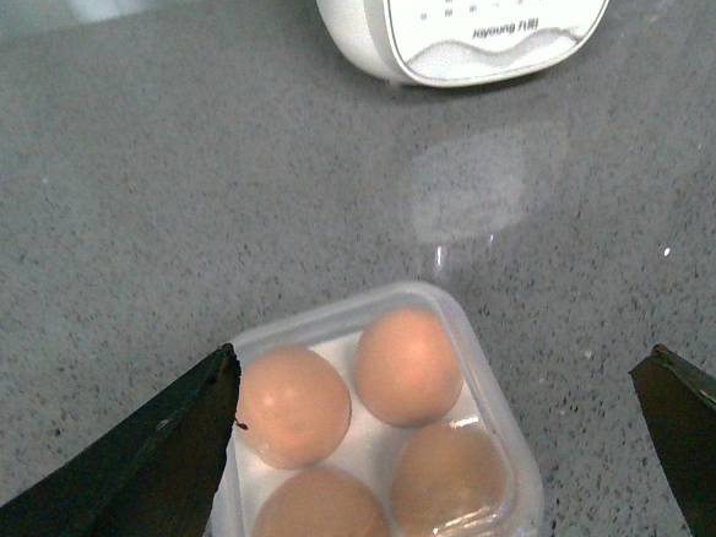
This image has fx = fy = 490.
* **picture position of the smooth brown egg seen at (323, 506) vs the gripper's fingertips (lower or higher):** lower
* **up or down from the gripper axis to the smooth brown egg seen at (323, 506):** down
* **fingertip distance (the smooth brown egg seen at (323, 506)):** 0.07 metres
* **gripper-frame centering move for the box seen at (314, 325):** 0.04 metres left and 0.04 metres down
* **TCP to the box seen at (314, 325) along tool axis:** 0.06 metres
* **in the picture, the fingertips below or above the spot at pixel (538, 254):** below
